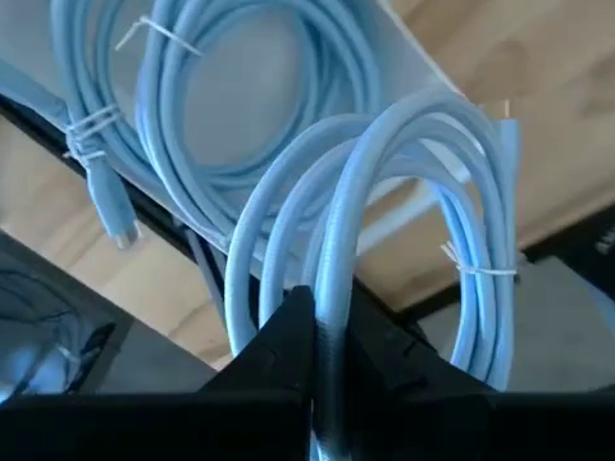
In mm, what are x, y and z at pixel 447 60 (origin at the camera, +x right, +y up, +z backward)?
(82, 100, -248)

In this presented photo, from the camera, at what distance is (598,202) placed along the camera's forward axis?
1.014ft

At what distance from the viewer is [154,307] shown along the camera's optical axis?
0.38 meters

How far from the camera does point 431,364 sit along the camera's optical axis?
68 mm

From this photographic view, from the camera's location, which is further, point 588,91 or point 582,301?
point 582,301

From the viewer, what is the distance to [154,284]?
36.7cm

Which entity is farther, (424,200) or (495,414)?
(424,200)

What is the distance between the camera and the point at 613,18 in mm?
234

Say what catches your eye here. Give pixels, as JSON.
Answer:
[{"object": "light blue HDMI cable coil", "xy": [385, 179]}]

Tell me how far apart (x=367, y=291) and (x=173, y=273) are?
6.66 inches

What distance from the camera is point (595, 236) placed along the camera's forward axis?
328mm

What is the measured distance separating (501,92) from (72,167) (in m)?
0.29

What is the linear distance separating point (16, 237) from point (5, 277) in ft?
4.49

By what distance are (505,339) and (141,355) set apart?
5.594 feet

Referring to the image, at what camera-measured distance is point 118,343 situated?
4.570 feet

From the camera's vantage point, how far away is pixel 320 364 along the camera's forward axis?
0.272 feet

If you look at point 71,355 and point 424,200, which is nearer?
point 424,200

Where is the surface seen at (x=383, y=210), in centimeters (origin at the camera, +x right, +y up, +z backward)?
(5.7, 1.5, -31.7)
